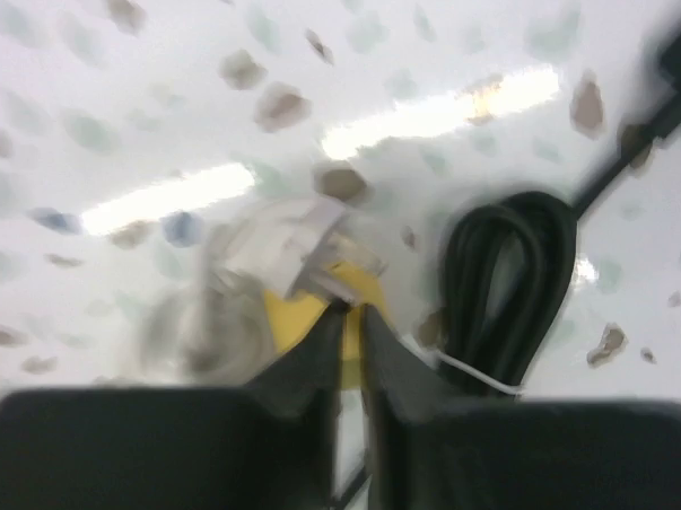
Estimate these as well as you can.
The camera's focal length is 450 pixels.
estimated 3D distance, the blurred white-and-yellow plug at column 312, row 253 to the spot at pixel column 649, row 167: 13 cm
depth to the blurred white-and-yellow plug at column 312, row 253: 14 cm
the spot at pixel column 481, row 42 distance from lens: 16 cm
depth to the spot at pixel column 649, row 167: 16 cm
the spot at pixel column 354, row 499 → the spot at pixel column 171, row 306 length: 12 cm
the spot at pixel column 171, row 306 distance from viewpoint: 20 cm
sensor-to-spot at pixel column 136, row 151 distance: 19 cm
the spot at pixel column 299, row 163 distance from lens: 18 cm
